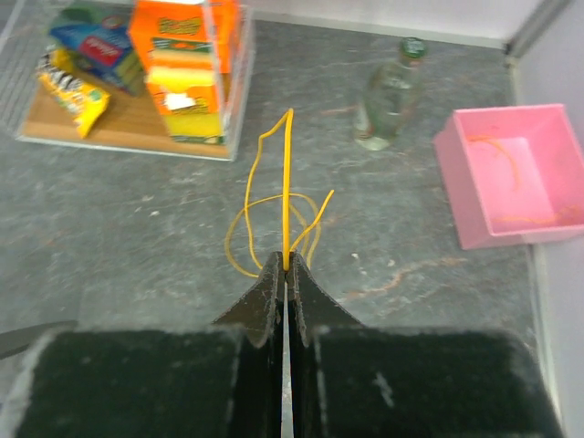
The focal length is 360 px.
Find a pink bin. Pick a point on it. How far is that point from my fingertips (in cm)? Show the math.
Where the fingertips would meet: pixel (285, 263), depth ≈ 14.9 cm
Pink bin: pixel (512, 161), depth ≈ 51.2 cm
Ahead = object depth - fingertip depth = 51.2 - 14.9 = 36.3 cm
Right of the fingertips ≈ 32.4 cm
Down from the fingertips ≈ -10.2 cm
Straight-line distance = √(ahead² + right² + down²) = √(36.3² + 32.4² + (-10.2)²) = 49.7 cm
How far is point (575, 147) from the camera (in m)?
0.447
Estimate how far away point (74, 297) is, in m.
0.428
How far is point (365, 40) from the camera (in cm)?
57.8
